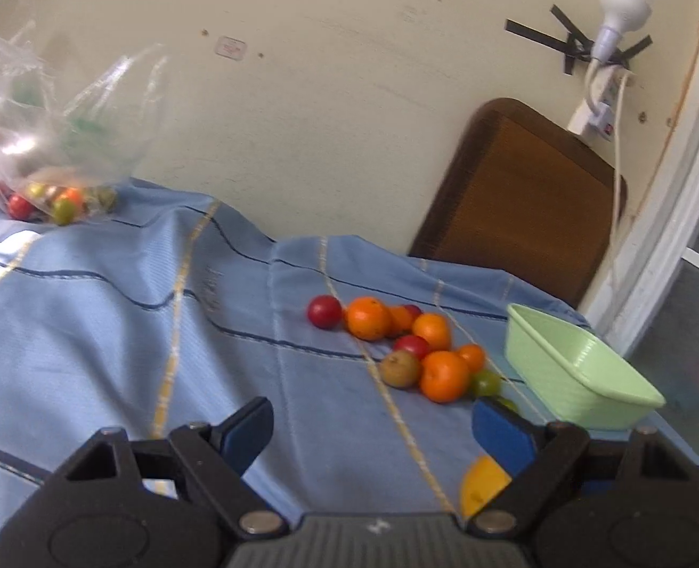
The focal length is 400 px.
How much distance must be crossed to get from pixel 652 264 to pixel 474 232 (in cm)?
39.1

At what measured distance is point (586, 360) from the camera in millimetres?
443

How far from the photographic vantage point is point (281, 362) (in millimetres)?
253

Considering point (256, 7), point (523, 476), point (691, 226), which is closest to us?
point (523, 476)

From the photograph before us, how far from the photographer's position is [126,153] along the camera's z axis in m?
0.330

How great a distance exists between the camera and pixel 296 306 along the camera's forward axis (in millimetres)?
333

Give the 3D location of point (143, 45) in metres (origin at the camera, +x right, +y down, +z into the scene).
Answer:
(-0.249, -0.286, 0.363)

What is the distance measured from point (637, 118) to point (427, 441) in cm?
68.3

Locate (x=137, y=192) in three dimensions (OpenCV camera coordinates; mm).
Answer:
(-242, -107, 398)

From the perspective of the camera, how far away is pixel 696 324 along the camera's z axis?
47.2cm

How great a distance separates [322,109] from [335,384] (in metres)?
0.342

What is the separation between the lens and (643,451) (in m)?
0.069

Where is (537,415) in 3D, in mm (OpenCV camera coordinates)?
(165, 114, 307)

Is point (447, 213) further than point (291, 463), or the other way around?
point (447, 213)

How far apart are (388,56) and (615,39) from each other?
0.311 metres

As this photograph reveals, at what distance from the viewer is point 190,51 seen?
384 mm

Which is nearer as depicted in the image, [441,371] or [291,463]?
[291,463]

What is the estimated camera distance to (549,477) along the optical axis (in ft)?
0.217

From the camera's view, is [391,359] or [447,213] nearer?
[391,359]

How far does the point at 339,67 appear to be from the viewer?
430mm

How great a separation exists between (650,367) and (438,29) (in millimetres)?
649

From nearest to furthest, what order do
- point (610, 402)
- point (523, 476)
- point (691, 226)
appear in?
point (523, 476), point (610, 402), point (691, 226)

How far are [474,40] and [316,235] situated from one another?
343mm
